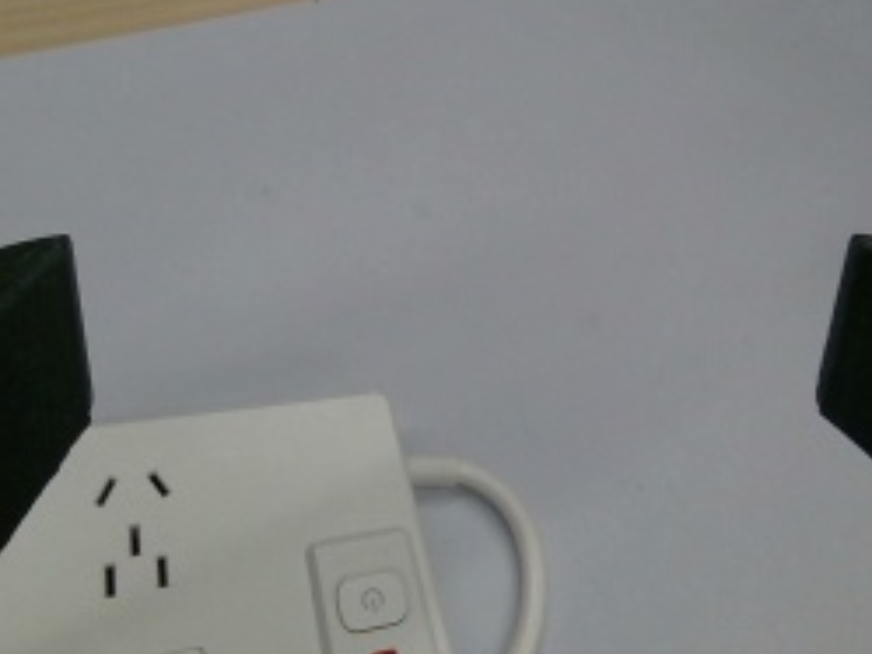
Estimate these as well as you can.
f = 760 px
(1) the power button seen at (369, 596), width
Answer in centimeters.
Solution: 1.6 centimetres
(2) How much distance lies between the power button seen at (369, 596) and the power strip seen at (215, 550), point to point?
[A] 13.4 centimetres
[B] 7.5 centimetres
[C] 2.3 centimetres
[D] 4.2 centimetres
Solution: [D] 4.2 centimetres
